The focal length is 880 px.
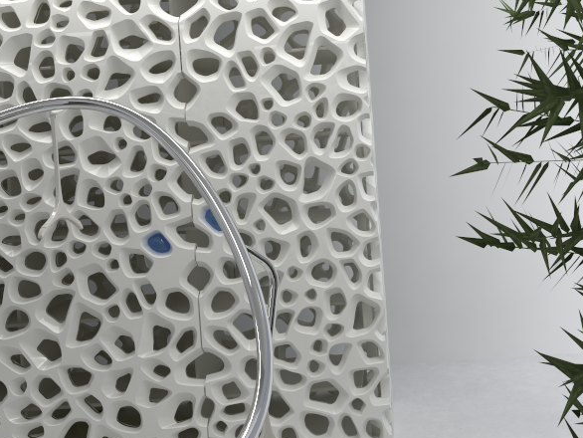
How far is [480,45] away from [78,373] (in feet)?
12.5

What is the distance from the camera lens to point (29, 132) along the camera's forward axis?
4.97 metres

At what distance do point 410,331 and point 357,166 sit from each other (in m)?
2.65

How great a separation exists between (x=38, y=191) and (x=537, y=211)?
3.85m

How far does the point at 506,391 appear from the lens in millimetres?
6067

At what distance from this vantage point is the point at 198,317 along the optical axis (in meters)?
4.92

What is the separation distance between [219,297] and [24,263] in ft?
3.88

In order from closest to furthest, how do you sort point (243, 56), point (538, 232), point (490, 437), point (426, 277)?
1. point (538, 232)
2. point (243, 56)
3. point (490, 437)
4. point (426, 277)

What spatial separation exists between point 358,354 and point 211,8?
2.04 metres

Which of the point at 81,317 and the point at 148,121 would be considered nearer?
the point at 148,121

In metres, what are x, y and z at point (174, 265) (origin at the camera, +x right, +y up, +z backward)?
(-0.63, -0.25, -4.91)

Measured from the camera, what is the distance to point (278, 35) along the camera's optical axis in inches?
187

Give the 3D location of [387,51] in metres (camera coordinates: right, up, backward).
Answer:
(0.76, 1.33, -6.93)

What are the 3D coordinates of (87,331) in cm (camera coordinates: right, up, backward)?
(-137, -75, -618)

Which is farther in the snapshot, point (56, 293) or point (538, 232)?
point (56, 293)

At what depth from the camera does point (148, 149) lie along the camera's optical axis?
4.88m

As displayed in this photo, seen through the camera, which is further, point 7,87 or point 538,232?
point 7,87

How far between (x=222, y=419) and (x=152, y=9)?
2.26 meters

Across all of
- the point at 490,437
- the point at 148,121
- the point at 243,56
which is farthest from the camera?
the point at 490,437

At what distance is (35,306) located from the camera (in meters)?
5.01

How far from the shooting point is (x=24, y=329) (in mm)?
5058

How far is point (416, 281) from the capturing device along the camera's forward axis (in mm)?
7045

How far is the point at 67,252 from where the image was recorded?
497 centimetres
